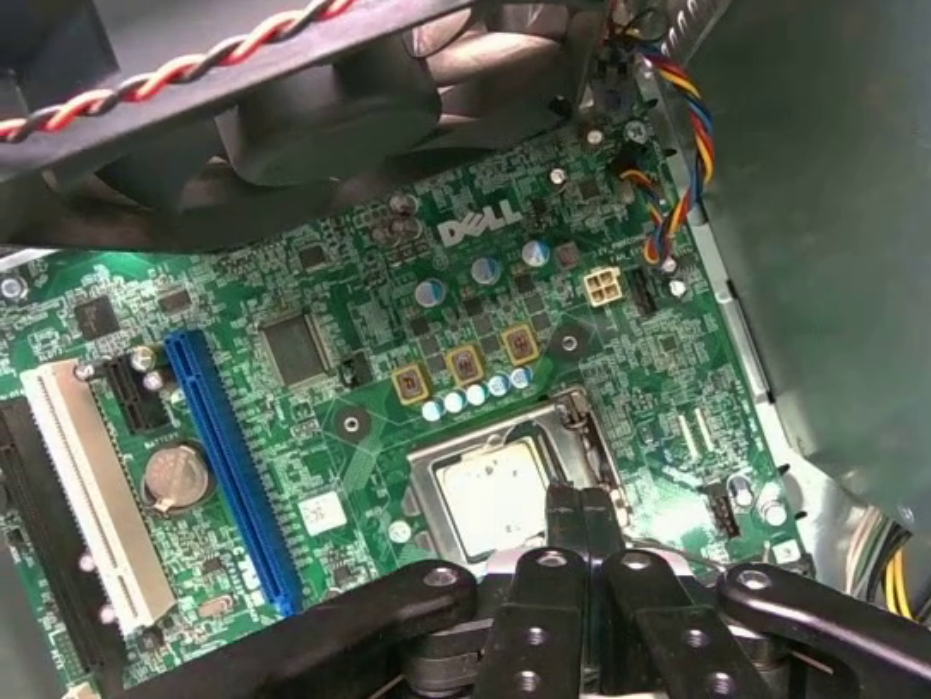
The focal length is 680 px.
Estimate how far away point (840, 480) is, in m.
0.195
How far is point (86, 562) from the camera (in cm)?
20.9
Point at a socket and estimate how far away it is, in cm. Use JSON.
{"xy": [500, 483], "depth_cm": 21.7}
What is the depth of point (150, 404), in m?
0.215
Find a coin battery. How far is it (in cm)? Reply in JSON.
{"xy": [174, 476], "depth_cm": 21.4}
